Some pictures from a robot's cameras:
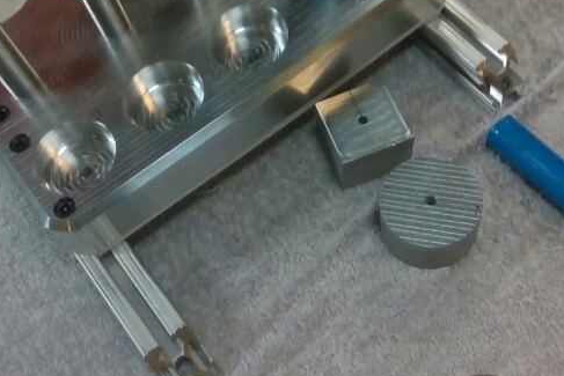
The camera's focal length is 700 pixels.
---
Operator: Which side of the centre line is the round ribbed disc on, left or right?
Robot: right
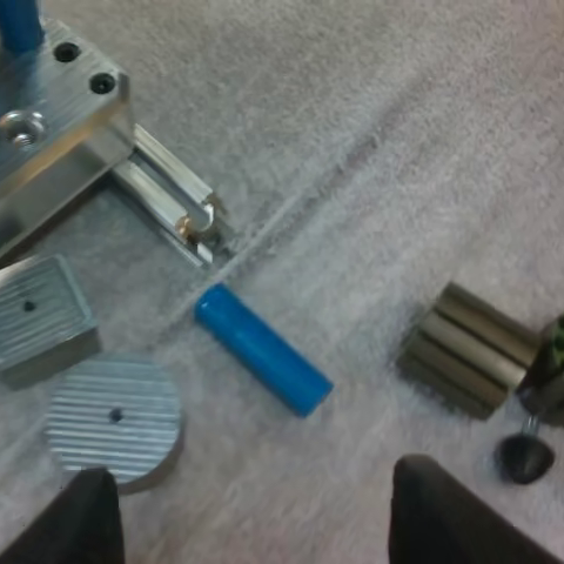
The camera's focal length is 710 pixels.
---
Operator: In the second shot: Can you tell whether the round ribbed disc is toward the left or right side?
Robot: left
